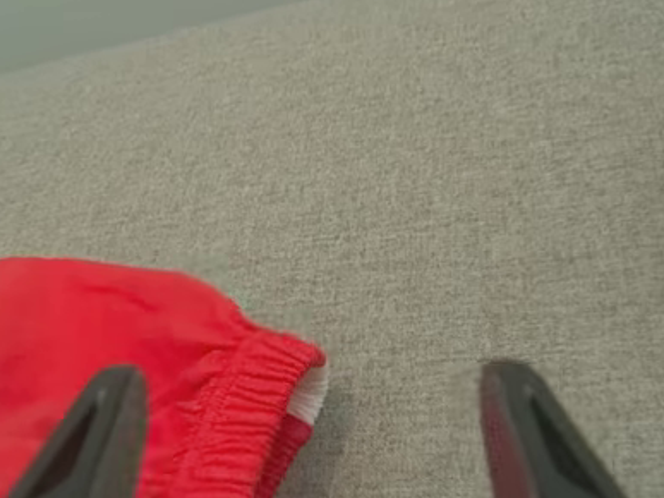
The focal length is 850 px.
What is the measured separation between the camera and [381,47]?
33.6cm

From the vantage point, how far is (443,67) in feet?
1.025

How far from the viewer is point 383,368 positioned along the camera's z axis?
22.2cm

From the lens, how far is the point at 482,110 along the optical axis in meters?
0.287

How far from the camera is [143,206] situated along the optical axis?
302 millimetres

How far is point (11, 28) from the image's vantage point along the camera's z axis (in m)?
0.706

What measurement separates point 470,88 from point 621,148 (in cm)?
6.2

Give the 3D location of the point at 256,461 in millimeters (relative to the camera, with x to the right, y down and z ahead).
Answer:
(-16, 45, 176)

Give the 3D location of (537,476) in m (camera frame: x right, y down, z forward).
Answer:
(0.021, 0.024, 0.086)

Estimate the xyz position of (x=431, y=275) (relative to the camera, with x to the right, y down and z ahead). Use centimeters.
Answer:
(2.8, 0.8, 24.0)

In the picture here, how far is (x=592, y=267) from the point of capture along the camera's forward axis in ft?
0.746

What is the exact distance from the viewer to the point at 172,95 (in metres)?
0.357

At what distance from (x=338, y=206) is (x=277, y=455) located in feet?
0.307

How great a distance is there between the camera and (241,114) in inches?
12.82
